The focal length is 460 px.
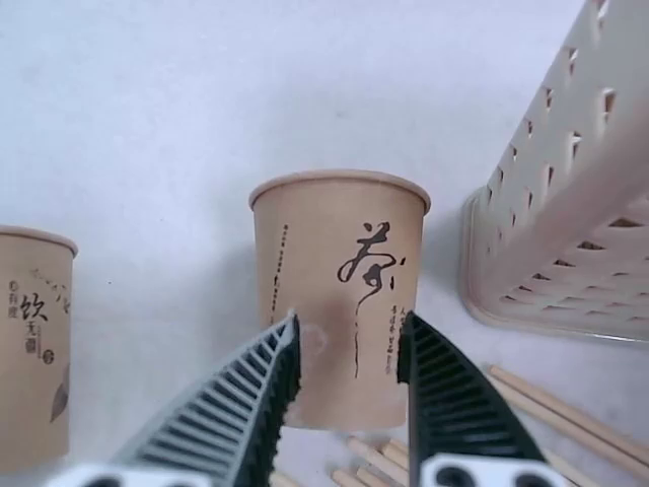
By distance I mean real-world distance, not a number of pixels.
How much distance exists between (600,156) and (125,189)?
220 millimetres

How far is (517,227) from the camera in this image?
0.498ft

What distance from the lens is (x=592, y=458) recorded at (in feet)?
0.621

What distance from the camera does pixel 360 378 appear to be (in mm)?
138

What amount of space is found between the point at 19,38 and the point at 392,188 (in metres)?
0.278

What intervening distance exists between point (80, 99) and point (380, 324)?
0.229 m

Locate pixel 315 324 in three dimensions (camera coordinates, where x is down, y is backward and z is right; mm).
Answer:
(24, -139, -2)

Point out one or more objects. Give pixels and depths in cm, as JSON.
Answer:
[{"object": "basket wall", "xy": [567, 203], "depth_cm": 11.6}]

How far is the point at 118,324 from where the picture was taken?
0.722 feet

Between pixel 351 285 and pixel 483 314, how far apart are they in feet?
0.315

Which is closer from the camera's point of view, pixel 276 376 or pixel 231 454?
pixel 231 454

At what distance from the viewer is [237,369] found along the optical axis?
11.0cm

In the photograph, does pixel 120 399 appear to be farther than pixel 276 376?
Yes

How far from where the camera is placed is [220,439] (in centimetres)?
8.7

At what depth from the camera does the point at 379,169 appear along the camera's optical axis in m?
0.240

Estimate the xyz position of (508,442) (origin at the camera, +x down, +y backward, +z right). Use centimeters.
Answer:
(3.5, -8.1, 3.3)

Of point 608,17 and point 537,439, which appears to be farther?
point 537,439

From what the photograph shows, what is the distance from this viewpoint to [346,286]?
0.139 m
